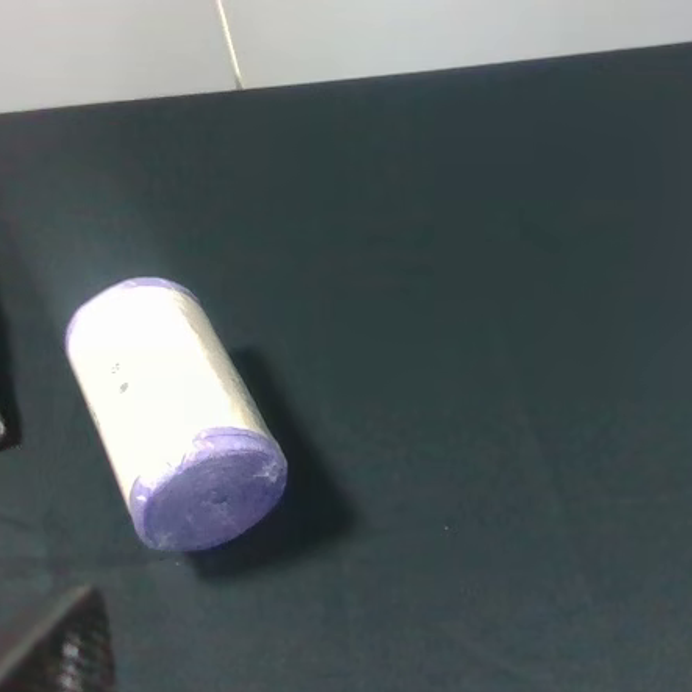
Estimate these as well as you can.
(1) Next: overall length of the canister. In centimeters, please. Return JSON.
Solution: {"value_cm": 13.1}
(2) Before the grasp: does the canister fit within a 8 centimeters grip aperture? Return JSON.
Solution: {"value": true}
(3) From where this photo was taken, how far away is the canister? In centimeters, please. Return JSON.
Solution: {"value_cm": 39.3}
